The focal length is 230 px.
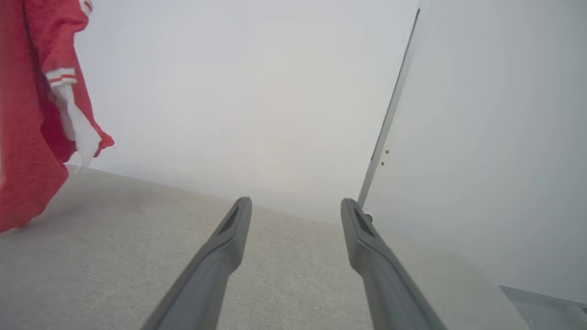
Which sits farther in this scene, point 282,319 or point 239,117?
point 239,117

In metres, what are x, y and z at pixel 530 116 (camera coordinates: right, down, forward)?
(0.596, -0.123, 0.550)

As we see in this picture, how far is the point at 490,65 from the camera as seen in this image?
1.719ft

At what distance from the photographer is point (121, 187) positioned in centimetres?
47.2

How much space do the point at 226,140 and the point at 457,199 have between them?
0.714m

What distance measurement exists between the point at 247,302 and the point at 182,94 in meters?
0.565

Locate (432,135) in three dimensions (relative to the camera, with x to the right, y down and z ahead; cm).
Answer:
(38.3, -8.1, 62.6)

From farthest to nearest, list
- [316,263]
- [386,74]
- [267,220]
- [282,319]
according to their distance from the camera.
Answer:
[386,74]
[267,220]
[316,263]
[282,319]

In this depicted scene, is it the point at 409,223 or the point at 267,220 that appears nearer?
the point at 267,220

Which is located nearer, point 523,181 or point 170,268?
point 170,268

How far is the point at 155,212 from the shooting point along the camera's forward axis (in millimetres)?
407

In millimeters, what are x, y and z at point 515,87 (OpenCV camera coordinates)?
(539, -188, 531)

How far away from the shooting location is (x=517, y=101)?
54.3cm

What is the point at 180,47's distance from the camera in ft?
1.884

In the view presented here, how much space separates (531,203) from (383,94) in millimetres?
561

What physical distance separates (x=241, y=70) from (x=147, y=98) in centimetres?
30.1

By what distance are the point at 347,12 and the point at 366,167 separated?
14.87 inches

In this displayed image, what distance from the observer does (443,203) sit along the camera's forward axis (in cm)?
69.7

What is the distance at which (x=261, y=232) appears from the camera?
401 mm

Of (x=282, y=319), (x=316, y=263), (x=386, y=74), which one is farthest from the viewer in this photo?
(x=386, y=74)

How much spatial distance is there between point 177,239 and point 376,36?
565 millimetres

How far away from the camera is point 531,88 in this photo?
52.4 centimetres

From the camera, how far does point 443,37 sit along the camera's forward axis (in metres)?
0.520
